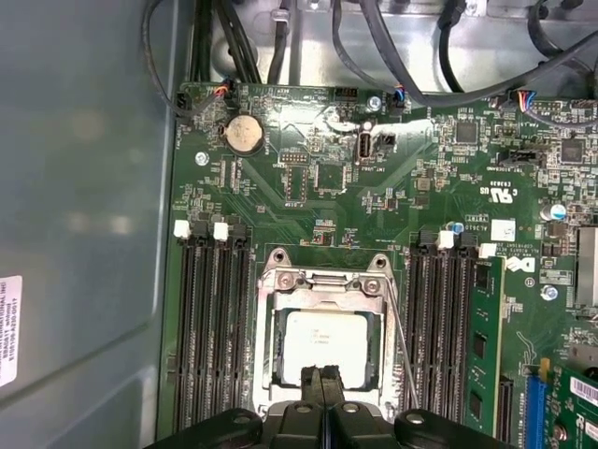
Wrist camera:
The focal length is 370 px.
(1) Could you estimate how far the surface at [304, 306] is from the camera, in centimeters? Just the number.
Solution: 19.6
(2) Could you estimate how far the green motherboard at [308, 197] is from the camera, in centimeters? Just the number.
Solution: 20.5
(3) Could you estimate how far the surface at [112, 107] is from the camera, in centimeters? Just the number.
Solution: 14.8
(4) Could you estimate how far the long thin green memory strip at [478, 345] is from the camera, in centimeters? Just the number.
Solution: 18.4
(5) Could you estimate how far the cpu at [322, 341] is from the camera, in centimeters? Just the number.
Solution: 19.5
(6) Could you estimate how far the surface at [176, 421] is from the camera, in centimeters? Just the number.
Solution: 20.3
